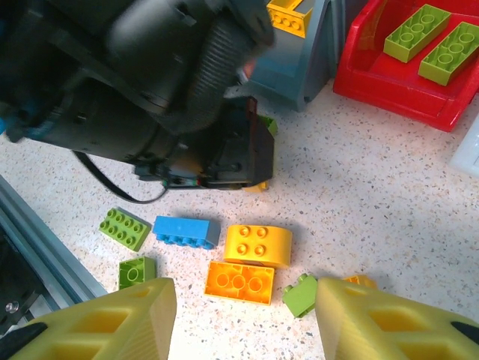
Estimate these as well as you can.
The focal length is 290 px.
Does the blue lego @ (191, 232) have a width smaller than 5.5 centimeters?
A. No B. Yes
B
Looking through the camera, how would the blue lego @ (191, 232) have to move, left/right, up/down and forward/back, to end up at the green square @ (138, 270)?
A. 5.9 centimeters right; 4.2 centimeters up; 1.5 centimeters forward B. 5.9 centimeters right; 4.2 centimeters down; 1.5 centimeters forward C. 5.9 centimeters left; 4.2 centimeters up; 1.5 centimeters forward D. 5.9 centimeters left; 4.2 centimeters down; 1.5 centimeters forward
D
